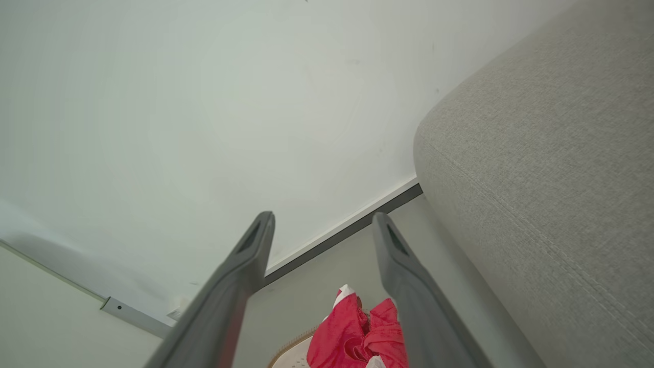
[request] Find the seat. Give the pixel, then the depth in metres.
[reply] (541, 153), 0.217 meters
[request] Between the clothing near (352, 332) and the point at (53, 306), how far is it? In metres, please.
[reply] Straight line: 0.874 meters.
